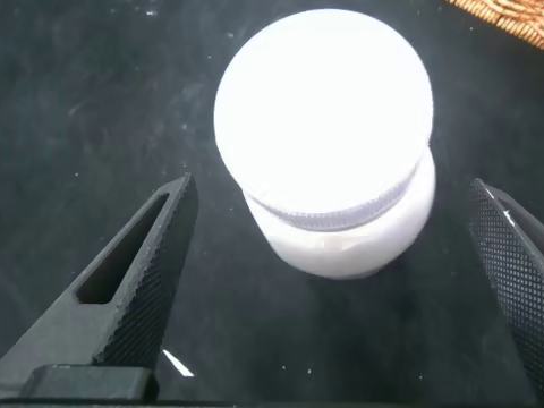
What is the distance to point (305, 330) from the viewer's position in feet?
0.648

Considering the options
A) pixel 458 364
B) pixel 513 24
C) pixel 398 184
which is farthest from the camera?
pixel 513 24

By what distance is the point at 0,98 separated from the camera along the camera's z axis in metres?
0.282

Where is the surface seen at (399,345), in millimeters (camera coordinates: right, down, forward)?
(66, 73, 184)

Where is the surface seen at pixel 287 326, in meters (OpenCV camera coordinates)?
(0.009, 0.067, 0.200)

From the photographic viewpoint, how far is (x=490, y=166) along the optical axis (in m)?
0.191

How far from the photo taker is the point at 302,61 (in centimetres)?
6.6

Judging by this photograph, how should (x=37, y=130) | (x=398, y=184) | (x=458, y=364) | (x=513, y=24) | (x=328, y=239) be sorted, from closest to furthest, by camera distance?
1. (x=398, y=184)
2. (x=328, y=239)
3. (x=458, y=364)
4. (x=513, y=24)
5. (x=37, y=130)

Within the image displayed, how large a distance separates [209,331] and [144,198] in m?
0.091

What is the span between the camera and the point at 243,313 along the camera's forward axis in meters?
0.208

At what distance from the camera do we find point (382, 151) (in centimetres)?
6.0

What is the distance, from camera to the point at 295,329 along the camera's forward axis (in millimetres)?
199

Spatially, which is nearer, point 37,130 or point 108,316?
point 108,316

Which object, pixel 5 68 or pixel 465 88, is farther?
pixel 5 68

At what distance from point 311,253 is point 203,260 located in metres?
0.140

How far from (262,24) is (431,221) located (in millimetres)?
165

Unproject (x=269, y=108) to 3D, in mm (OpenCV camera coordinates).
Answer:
(0, -17, 66)

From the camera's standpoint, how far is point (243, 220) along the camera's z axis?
219 millimetres

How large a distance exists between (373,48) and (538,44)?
7.82 inches

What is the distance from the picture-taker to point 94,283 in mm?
88

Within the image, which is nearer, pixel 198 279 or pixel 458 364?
pixel 458 364

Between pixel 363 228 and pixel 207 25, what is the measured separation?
22.4 centimetres

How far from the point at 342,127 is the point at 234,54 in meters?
0.204
